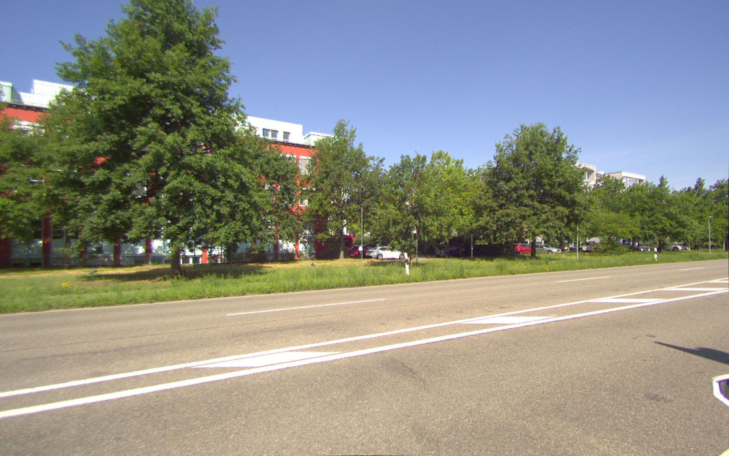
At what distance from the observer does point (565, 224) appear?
1217 inches

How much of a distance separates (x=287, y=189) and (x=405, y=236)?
11.4 metres

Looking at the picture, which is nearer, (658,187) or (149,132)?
(149,132)

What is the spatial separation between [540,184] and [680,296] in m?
24.3

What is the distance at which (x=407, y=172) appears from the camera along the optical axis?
2719cm

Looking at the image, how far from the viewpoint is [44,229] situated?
32.0 m

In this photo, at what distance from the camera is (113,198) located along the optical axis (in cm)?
1557

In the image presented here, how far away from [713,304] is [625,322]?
137 inches

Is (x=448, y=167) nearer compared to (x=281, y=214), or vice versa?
(x=281, y=214)

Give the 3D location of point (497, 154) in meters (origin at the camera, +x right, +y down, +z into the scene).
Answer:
(11.78, -6.62, 33.69)

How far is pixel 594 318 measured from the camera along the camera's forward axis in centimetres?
676

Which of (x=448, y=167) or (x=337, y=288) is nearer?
(x=337, y=288)

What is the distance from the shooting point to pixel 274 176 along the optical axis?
1205 inches

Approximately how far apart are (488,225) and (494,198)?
2890 millimetres

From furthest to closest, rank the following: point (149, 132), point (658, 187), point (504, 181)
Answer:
point (658, 187), point (504, 181), point (149, 132)

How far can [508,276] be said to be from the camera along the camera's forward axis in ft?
50.5

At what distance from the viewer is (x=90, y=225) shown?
14719 millimetres

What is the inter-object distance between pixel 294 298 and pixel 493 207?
28.6m

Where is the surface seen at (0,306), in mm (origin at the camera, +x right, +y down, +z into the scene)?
(-8241, 1634, 8395)

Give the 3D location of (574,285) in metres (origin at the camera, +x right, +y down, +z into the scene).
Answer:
(6.34, 1.61, 11.46)

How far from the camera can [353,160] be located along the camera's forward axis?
1460 inches

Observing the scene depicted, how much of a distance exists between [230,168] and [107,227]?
20.8 ft

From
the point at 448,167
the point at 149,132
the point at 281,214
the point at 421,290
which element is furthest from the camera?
the point at 448,167
